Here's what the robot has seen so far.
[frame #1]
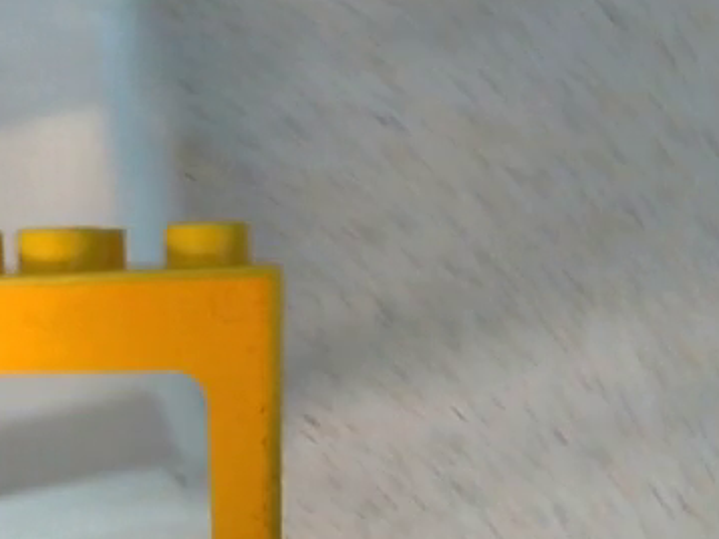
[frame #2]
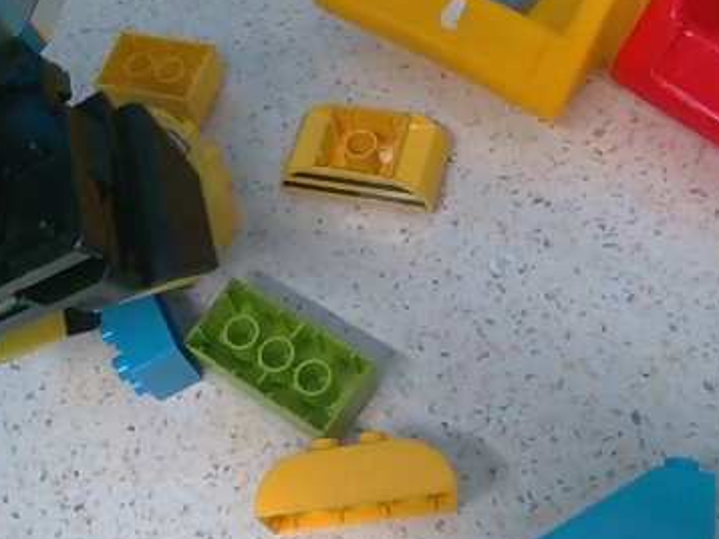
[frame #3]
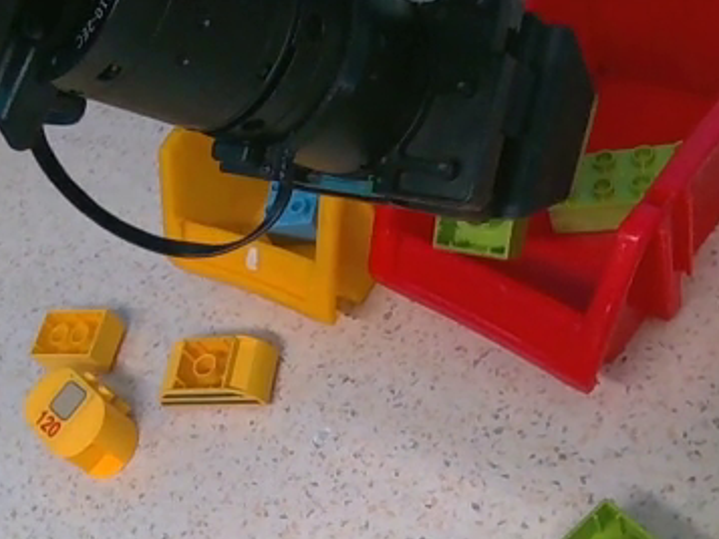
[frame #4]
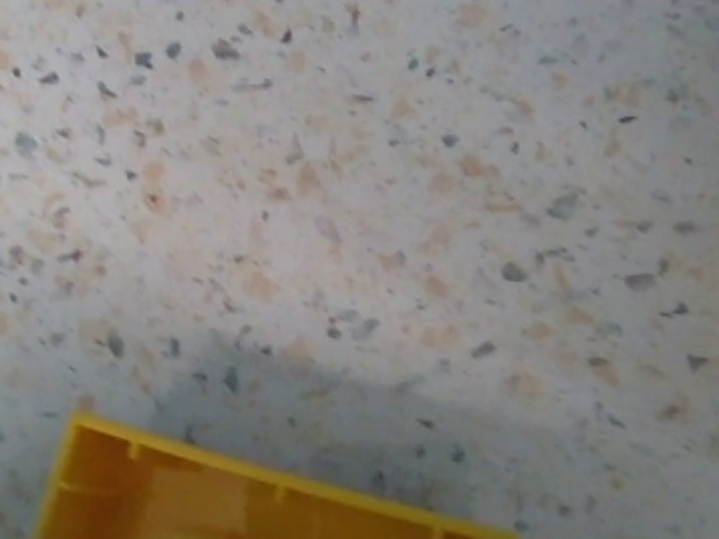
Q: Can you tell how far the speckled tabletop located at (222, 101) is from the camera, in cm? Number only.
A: 11.7
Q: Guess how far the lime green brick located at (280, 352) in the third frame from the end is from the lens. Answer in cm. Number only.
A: 28.3
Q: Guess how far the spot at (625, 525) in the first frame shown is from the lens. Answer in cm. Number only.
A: 23.9
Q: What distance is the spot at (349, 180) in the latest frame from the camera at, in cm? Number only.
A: 11.3
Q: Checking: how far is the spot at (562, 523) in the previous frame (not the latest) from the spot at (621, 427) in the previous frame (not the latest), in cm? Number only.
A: 4.7
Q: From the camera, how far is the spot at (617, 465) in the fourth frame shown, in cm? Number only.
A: 10.1
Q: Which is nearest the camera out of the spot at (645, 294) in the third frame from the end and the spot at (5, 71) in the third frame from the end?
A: spot at (5, 71) in the third frame from the end
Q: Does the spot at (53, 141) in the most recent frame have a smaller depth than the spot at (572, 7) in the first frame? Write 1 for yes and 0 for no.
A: 1
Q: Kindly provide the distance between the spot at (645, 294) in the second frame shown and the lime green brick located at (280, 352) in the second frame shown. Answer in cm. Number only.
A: 13.2
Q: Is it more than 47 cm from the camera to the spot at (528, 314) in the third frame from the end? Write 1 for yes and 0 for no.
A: 0
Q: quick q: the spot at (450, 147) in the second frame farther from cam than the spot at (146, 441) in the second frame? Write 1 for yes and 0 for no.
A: 1
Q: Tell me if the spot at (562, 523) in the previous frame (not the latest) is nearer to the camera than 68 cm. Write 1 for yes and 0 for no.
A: 1
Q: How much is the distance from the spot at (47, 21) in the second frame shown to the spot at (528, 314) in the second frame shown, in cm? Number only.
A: 19.2
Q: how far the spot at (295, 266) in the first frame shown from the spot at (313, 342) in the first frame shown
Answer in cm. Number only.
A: 2.8
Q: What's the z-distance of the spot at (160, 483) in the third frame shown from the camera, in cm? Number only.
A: 38.6
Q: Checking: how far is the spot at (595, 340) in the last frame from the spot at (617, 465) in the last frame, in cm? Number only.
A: 1.6
